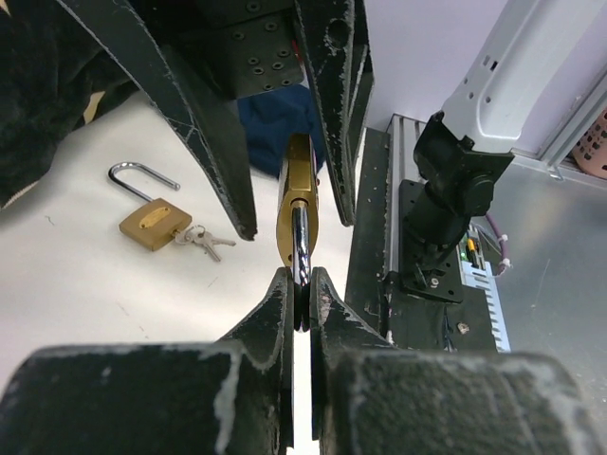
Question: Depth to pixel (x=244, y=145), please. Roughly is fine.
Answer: Maybe 8 inches.

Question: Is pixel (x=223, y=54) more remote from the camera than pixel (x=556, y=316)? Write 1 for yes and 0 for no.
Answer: 0

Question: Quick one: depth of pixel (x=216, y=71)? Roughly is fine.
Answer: Roughly 7 inches from the viewpoint.

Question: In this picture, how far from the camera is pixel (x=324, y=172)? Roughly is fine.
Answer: Roughly 21 inches.

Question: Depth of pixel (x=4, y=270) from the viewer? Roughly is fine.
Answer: Approximately 13 inches.

